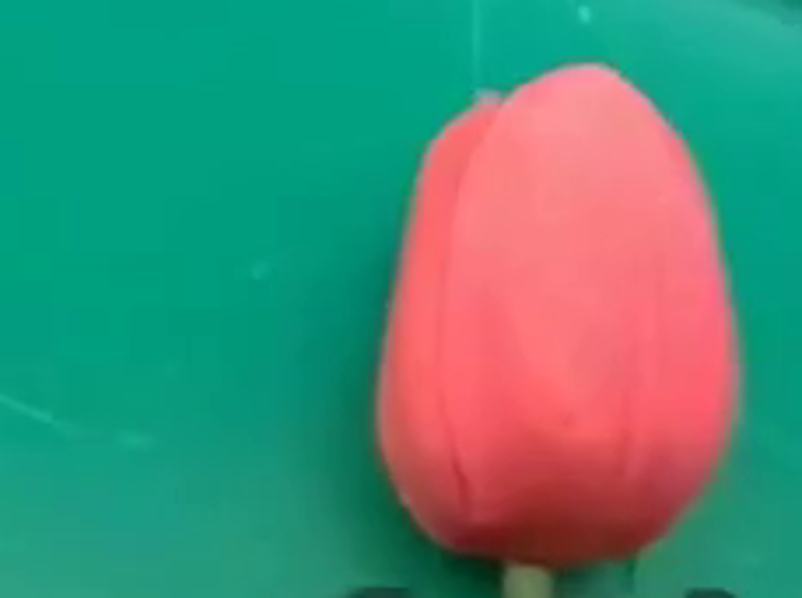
How long is the red bud physically, in cm?
=> 4.3
Teleop here, how wide is the red bud so I can set the jaws, in cm?
=> 2.9
